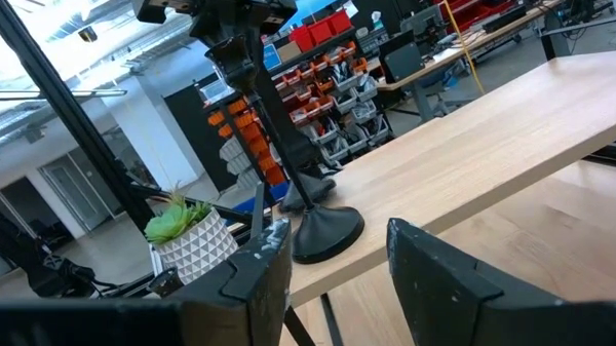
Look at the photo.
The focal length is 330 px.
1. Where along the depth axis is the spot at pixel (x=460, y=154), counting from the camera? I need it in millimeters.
306
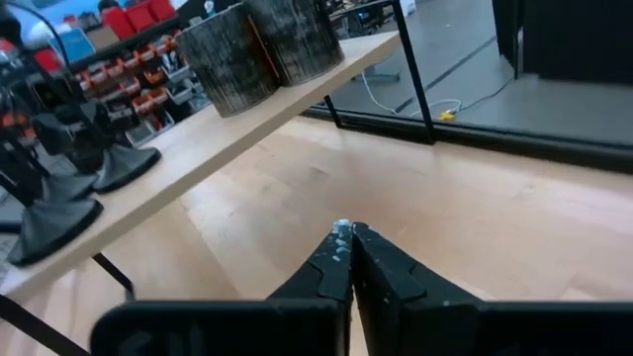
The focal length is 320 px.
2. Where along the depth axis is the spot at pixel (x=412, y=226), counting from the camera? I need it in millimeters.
310
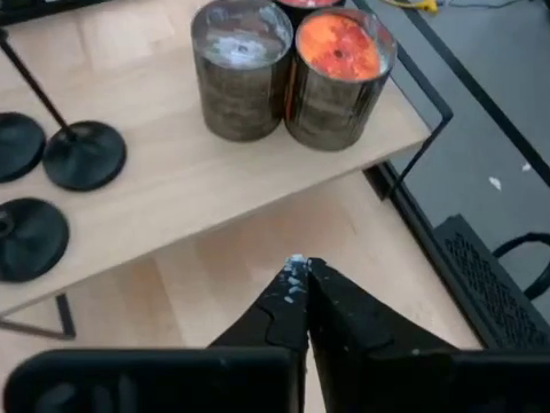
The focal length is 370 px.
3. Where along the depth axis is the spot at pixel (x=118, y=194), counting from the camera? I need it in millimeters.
307
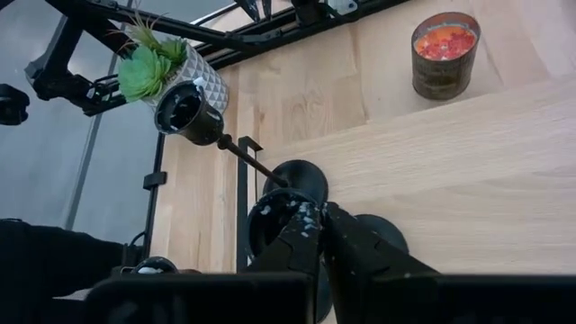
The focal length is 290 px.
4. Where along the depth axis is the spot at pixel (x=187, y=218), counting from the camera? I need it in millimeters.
529
